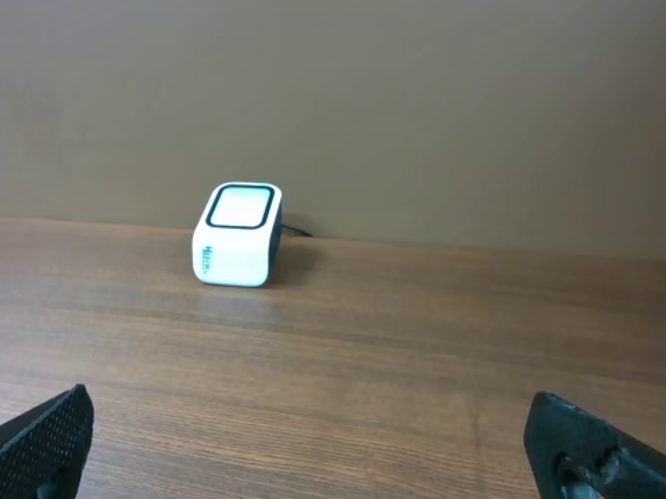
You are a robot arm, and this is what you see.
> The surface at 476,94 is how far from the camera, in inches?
21.3 inches.
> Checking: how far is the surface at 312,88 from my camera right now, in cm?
56.0 centimeters.
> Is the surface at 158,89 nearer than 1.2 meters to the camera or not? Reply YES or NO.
YES.
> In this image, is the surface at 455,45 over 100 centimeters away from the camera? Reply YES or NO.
NO.
